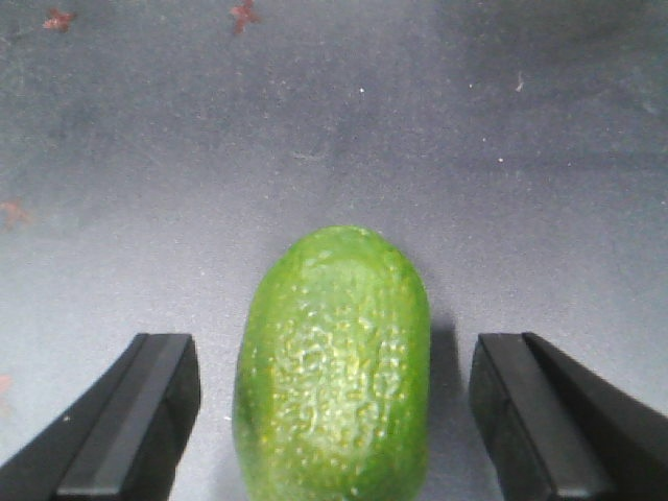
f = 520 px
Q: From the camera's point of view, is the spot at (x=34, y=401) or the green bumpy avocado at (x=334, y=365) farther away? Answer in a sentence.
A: My answer is the spot at (x=34, y=401).
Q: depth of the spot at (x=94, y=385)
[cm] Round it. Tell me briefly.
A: 9 centimetres or so.
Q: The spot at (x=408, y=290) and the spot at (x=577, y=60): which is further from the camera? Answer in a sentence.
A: The spot at (x=577, y=60) is deeper.
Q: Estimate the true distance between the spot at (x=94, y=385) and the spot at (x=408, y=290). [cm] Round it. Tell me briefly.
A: Around 7 centimetres.
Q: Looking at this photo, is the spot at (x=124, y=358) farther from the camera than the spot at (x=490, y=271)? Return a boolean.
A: false
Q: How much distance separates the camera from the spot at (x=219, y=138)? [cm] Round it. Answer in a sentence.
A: It's roughly 18 centimetres from the lens.
